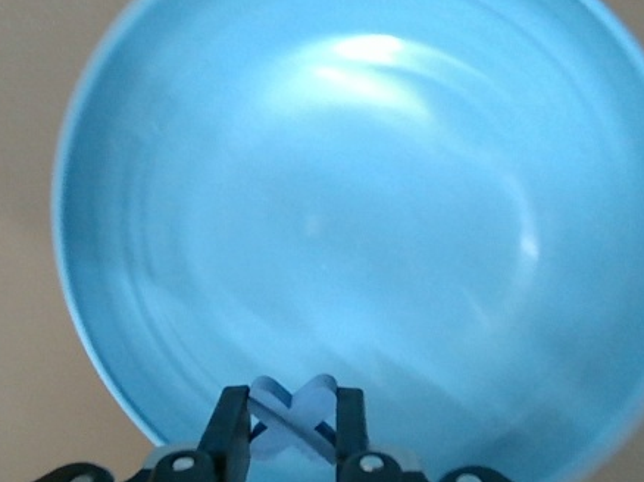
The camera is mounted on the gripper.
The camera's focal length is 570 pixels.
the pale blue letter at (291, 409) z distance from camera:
15.3 centimeters
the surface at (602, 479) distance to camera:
20.8 centimeters
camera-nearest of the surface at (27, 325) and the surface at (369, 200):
the surface at (369, 200)
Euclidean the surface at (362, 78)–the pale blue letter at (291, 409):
10.5 centimeters
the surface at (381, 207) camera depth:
19.2 centimeters
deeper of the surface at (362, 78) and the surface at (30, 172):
the surface at (30, 172)
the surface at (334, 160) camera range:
19.2 centimeters
